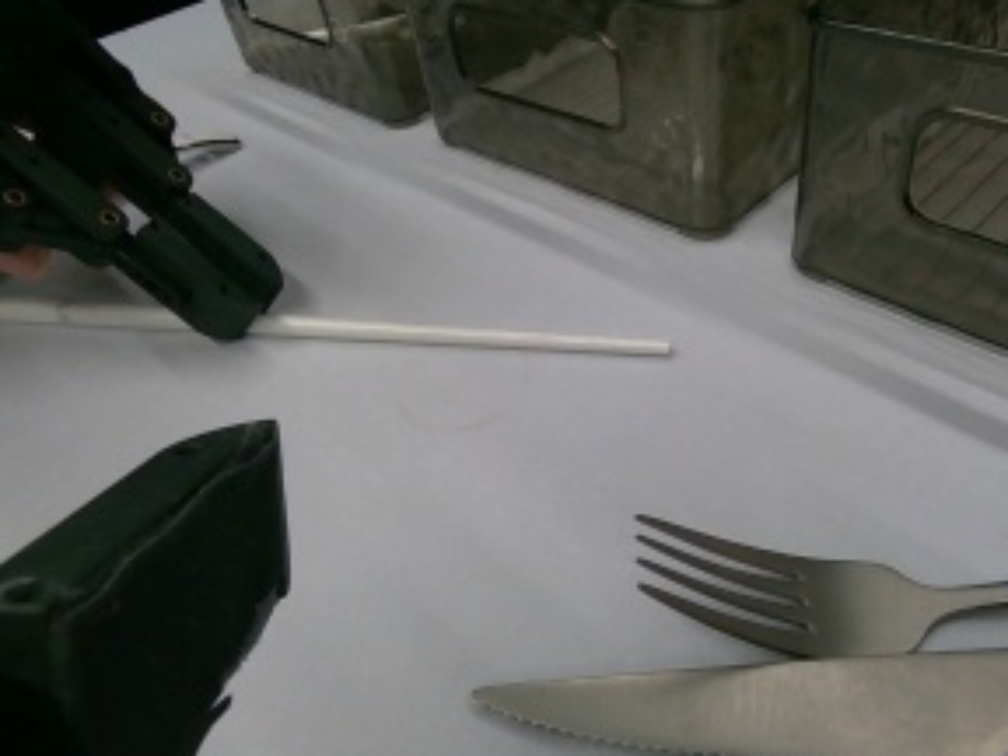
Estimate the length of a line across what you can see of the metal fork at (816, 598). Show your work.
True size ≈ 2.1 cm
Edges: (805, 657), (824, 561)
Size in the image = √((824 − 805)² + (657 − 561)²) = 98 px
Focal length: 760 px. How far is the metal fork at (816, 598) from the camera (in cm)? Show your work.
Depth = focal length × true size / size in the image = 760 × 2.1 / 98 = 16.3 cm
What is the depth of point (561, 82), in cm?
33.4
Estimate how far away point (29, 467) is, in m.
0.224
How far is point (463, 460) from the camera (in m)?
0.202
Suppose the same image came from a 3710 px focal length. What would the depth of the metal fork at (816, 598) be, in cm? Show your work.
Depth = focal length × true size / size in the image = 3710 × 2.1 / 98 = 79.5 cm
